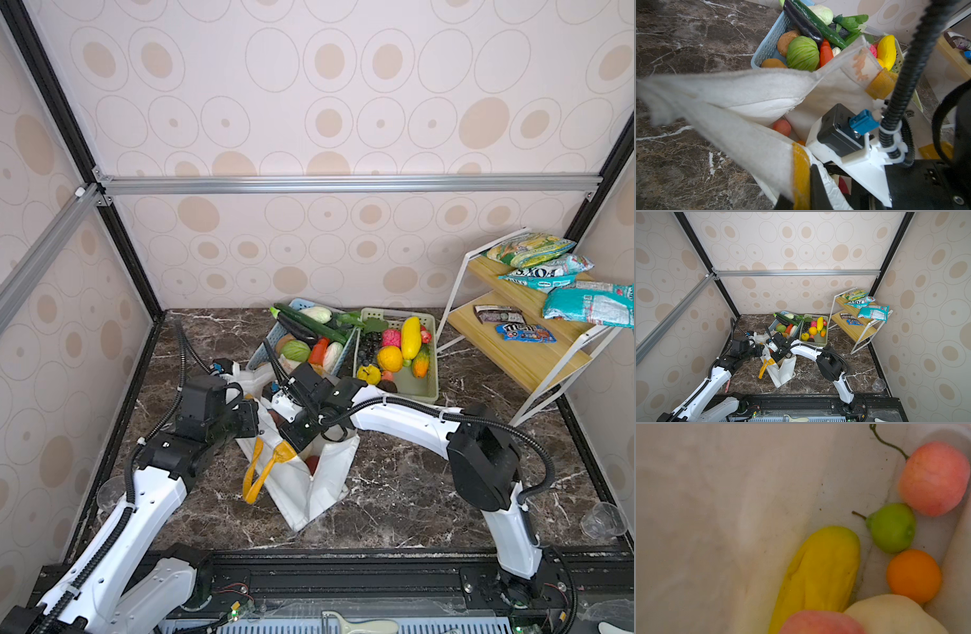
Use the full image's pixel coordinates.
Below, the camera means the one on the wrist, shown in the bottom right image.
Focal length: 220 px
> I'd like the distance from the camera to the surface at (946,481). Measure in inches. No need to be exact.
The range from the camera to the surface at (946,481) is 5 in.
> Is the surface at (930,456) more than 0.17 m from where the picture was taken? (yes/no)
no
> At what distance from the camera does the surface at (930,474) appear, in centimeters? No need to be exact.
The surface at (930,474) is at a depth of 13 cm.
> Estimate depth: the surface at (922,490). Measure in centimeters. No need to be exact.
The range from the camera to the surface at (922,490) is 13 cm.
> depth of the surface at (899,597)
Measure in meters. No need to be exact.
Seen from the camera, the surface at (899,597) lies at a depth of 0.12 m.
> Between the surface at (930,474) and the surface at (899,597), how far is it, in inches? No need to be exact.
The real-world distance between the surface at (899,597) and the surface at (930,474) is approximately 3 in.
